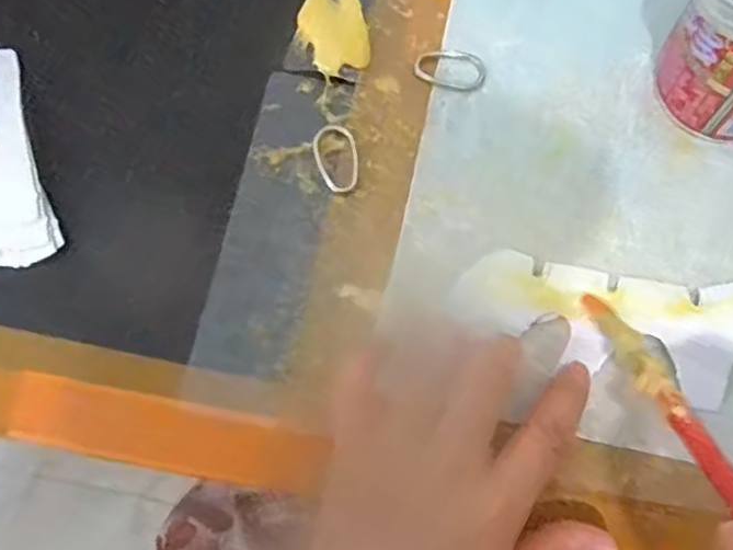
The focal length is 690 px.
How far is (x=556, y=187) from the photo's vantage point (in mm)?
312

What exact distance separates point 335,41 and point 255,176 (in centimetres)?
7.5

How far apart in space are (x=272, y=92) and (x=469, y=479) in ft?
0.665

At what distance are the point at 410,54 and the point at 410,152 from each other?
5.1 centimetres

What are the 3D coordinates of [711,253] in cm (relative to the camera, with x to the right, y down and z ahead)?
(15.6, -1.0, 30.2)

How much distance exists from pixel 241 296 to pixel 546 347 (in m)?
0.136

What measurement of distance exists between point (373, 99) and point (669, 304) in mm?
166

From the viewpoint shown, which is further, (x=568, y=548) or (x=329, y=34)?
(x=329, y=34)

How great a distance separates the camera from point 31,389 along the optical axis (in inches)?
12.07

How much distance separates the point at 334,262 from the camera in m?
0.313

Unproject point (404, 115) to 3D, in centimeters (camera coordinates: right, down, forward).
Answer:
(1.8, -7.5, 32.7)

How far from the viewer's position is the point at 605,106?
322mm

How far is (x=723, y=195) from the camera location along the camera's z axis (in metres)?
0.310

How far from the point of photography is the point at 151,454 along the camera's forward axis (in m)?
0.311

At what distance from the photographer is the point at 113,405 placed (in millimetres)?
306

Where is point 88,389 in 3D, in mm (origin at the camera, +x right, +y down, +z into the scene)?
(-119, 49, 305)

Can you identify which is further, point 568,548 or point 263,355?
point 263,355

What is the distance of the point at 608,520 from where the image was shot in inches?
11.10

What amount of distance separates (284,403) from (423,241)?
94mm

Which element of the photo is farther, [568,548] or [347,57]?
[347,57]

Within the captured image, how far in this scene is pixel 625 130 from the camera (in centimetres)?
31.9
